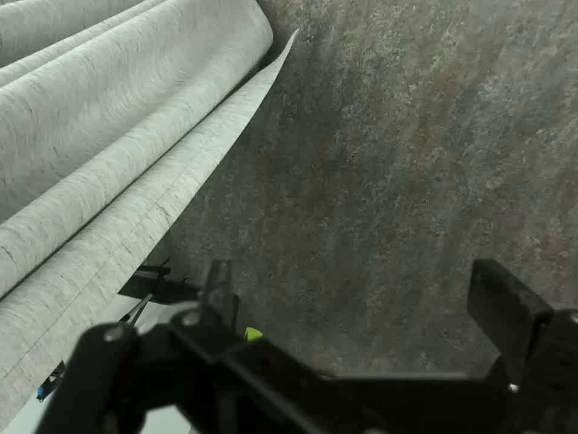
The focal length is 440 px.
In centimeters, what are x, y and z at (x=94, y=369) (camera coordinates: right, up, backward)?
(-4.2, -3.3, -9.3)

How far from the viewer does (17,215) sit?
1.372 ft

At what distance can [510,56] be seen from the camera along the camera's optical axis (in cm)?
130.3

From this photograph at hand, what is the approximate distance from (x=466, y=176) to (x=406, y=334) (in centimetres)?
69.7

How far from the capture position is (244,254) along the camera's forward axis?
1.879 metres

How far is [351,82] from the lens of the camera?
1459mm

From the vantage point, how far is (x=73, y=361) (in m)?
0.097

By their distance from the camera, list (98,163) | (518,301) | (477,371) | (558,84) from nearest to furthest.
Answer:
(518,301) < (98,163) < (558,84) < (477,371)

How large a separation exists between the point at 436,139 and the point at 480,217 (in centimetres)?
31.1

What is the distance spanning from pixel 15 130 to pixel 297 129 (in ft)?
3.821

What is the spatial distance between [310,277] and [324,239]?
0.195 m

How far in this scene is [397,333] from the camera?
181.6cm

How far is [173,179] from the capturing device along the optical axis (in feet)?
1.986

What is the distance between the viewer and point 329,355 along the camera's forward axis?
196.4 centimetres

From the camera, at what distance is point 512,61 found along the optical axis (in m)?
1.305

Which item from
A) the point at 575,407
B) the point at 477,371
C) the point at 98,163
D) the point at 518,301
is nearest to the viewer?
the point at 575,407

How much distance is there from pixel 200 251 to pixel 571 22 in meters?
1.510

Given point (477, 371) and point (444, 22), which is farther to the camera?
point (477, 371)

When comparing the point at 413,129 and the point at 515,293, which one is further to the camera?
the point at 413,129

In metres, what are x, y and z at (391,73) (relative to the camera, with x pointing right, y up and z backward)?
(0.320, 0.450, -1.413)

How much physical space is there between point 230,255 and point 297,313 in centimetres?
38.4

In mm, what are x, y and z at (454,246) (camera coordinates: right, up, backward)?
(580, -105, -1594)

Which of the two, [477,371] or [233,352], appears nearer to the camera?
[233,352]
